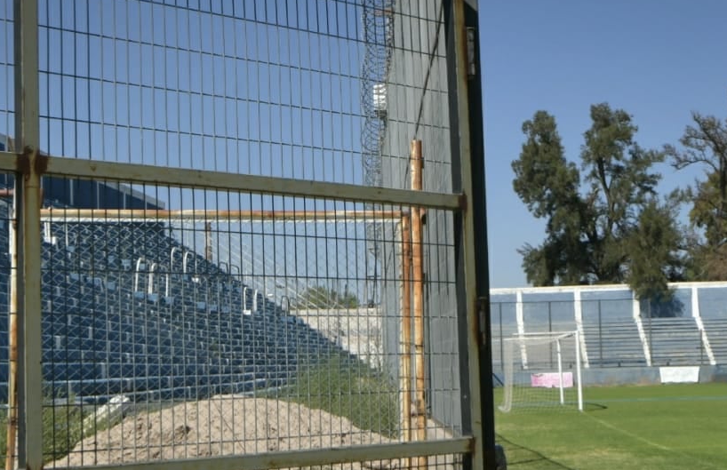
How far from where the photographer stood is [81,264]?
3.54m

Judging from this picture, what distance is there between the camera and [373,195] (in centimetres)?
404

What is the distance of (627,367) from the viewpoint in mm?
43565

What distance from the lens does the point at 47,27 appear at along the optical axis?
11.4 feet

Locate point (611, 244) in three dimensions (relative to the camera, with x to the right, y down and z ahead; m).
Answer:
(14.56, 0.58, 57.91)

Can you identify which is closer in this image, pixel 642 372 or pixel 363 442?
pixel 363 442

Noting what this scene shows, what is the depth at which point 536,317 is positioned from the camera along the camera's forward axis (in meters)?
45.1

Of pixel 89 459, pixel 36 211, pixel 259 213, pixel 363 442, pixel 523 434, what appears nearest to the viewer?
pixel 36 211

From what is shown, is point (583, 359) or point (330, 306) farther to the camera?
point (583, 359)

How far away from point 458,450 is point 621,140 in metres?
58.3

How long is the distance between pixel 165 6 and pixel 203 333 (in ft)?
4.12

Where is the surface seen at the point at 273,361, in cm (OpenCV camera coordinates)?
(-37, 51, 400)

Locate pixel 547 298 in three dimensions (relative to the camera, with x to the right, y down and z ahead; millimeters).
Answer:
(8516, 2956, 45446)

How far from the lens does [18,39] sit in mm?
3430

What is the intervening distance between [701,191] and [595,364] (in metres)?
18.5

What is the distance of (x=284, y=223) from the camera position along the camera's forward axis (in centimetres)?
395

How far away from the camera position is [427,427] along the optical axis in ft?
17.3

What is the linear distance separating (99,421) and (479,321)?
1.63 meters

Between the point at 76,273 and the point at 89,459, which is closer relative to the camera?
the point at 76,273

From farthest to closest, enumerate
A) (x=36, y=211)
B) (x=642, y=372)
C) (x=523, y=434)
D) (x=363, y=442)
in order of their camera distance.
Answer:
1. (x=642, y=372)
2. (x=523, y=434)
3. (x=363, y=442)
4. (x=36, y=211)

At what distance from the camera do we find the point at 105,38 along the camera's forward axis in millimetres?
3605

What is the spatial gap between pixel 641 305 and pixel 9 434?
4570 cm

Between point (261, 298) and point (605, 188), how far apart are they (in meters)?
58.3
